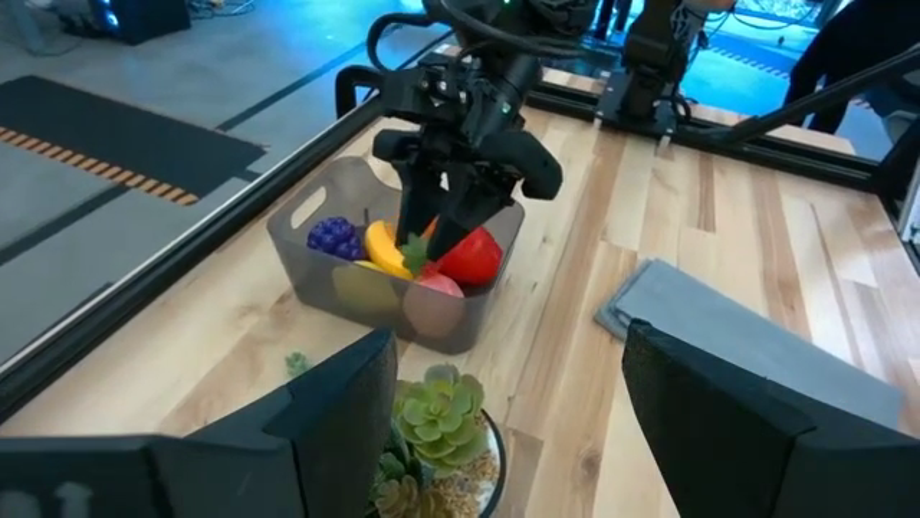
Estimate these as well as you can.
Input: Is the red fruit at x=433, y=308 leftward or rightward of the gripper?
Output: left
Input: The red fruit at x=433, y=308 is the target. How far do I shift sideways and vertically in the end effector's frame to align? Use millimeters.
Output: left: 35 mm, down: 102 mm
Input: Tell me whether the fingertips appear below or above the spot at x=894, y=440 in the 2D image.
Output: above
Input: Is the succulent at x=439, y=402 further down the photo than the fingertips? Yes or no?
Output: yes
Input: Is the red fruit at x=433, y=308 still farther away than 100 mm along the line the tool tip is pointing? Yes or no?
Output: yes
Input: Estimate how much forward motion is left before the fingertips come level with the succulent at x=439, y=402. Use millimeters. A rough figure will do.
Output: ~142 mm
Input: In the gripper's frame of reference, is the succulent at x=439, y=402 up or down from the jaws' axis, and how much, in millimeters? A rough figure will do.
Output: down: 122 mm
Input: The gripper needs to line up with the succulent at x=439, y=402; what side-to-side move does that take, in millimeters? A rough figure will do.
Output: left: 26 mm
